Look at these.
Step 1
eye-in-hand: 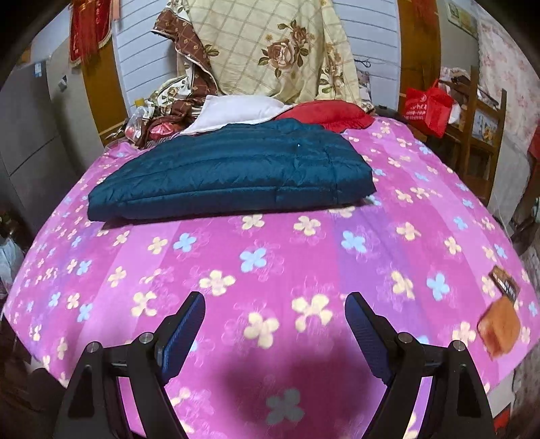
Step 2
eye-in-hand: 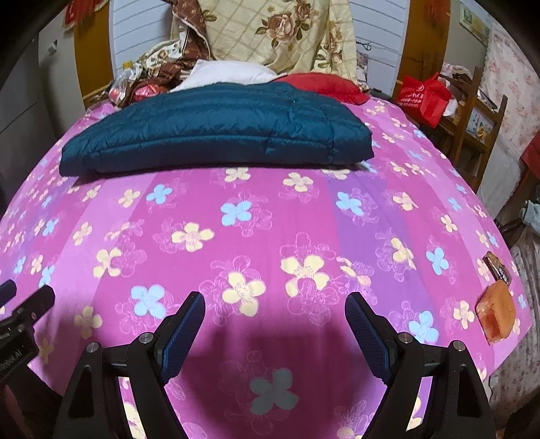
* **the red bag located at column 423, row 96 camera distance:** 68 cm
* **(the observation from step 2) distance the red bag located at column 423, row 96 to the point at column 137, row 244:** 133 cm
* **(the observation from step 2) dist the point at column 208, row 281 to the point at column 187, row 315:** 9 cm
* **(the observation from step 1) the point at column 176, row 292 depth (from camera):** 24 cm
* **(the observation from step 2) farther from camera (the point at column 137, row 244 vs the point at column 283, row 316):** the point at column 137, row 244
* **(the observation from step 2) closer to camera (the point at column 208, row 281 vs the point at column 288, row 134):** the point at column 208, row 281
